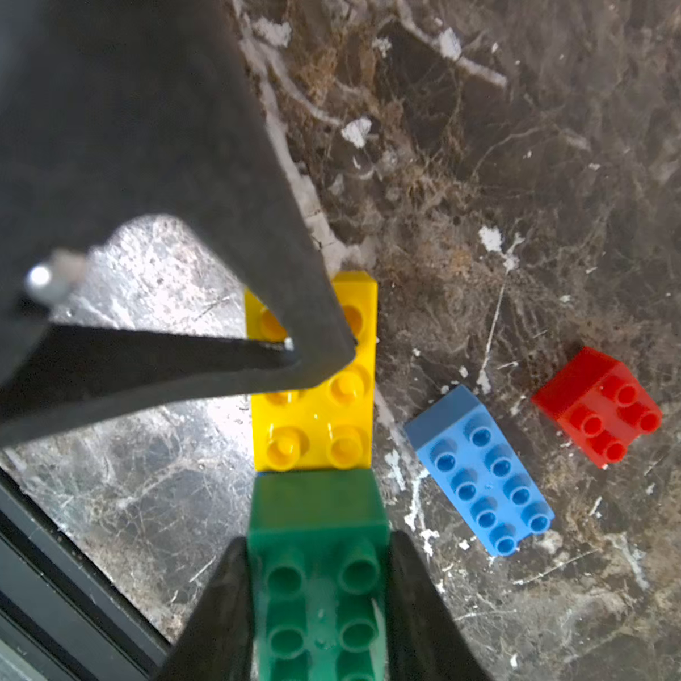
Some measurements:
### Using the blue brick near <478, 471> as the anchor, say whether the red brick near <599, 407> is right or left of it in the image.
right

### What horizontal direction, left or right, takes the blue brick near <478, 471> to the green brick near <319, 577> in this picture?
left

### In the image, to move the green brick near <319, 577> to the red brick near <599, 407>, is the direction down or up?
up

